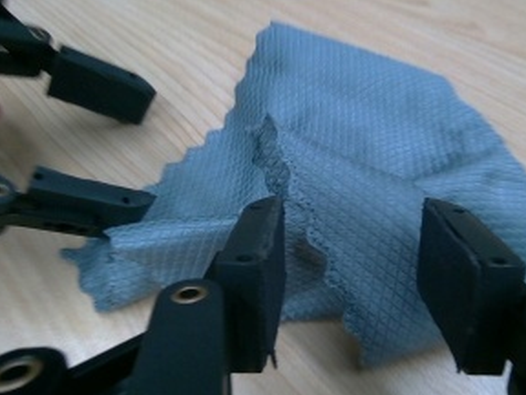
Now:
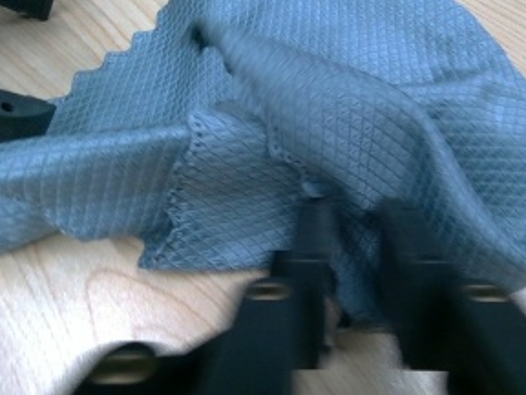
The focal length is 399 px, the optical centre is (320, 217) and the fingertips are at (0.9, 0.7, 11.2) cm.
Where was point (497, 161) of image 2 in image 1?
[506, 232]
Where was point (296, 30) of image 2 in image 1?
[337, 130]
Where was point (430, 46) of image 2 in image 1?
[444, 138]
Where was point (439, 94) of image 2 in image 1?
[452, 183]
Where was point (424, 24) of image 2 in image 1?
[439, 121]
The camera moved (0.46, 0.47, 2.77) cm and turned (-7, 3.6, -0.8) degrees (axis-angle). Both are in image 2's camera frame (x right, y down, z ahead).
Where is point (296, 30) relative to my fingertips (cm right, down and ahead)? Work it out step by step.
Same point in image 1: (337, 130)
Lens distortion: small
Without the rotation = (337, 130) rotated by (7, -3.6, 0.8) degrees = (314, 77)
Parallax in y = 77 - 30 = 47 px
Pixels from centre = 77 - 217 = -140 px
Depth = (focal length × move down - pixels from centre × move ahead) / parallax = (399 × 0.47 - (-140) × 2.77) / 47 = (187.53 - (-387.8)) / 47 = 575.33 / 47 = 12.2 cm
Right of the camera = (x - centre x) × depth / focal length = (296 - 320) × 12.2 / 399 = -0.7 cm
Down from the camera = (y - centre y) × depth / focal length = (30 - 217) × 12.2 / 399 = -5.7 cm
Offset = (right, down, depth) - fingertips = (-0.7, -5.7, 12.2) - (0.9, 0.7, 11.2) = (-1.6, -6.4, 1.0) cm
If I closed now, would that point be between the fingertips? no
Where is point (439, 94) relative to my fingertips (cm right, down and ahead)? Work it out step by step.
Same point in image 1: (452, 183)
Lens distortion: small
Without the rotation = (452, 183) rotated by (7, -3.6, 0.8) degrees = (428, 136)
Parallax in y = 136 - 94 = 42 px
Pixels from centre = 136 - 217 = -81 px
Depth = (focal length × move down - pixels from centre × move ahead) / parallax = (399 × 0.47 - (-81) × 2.77) / 42 = (187.53 - (-224.37)) / 42 = 411.9 / 42 = 9.8 cm
Right of the camera = (x - centre x) × depth / focal length = (439 - 320) × 9.8 / 399 = 2.9 cm
Down from the camera = (y - centre y) × depth / focal length = (94 - 217) × 9.8 / 399 = -3.0 cm
Offset = (right, down, depth) - fingertips = (2.9, -3.0, 9.8) - (0.9, 0.7, 11.2) = (2.0, -3.7, -1.4) cm
If I closed now, would that point be between the fingertips? no
